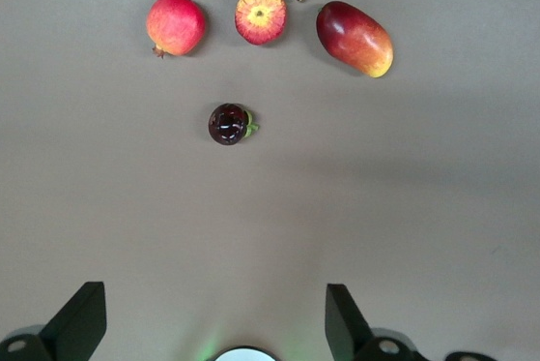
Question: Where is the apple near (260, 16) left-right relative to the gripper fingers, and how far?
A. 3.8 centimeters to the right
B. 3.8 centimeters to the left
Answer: A

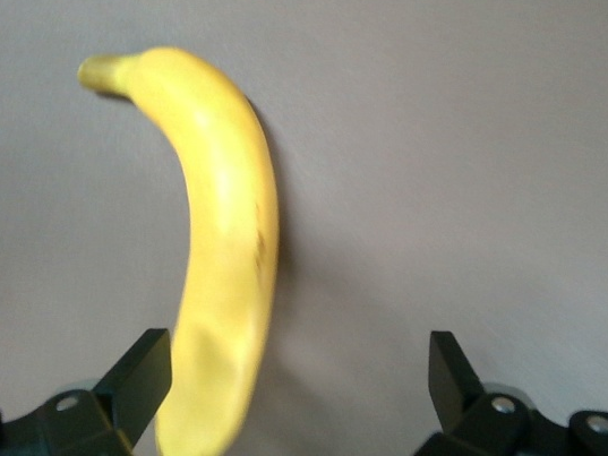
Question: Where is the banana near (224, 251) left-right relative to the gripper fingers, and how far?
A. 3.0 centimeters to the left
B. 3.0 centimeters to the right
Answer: A

